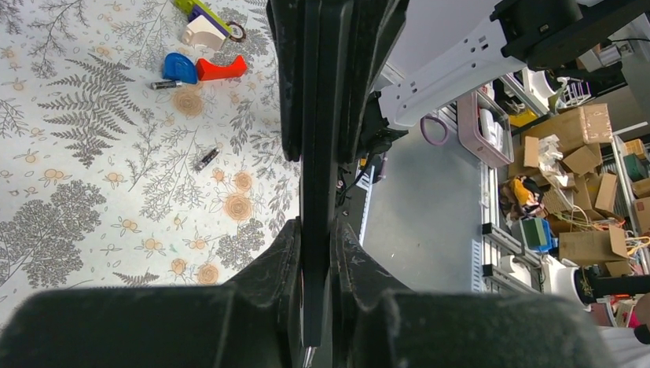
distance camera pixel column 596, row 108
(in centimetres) 297.5 centimetres.
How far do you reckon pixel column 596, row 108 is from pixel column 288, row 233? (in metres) 3.806 metres.
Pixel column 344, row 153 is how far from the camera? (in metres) 0.111 metres.
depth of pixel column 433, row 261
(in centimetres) 71.8 centimetres.
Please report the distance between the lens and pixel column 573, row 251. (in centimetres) 280.5 centimetres.
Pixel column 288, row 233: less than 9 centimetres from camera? No.
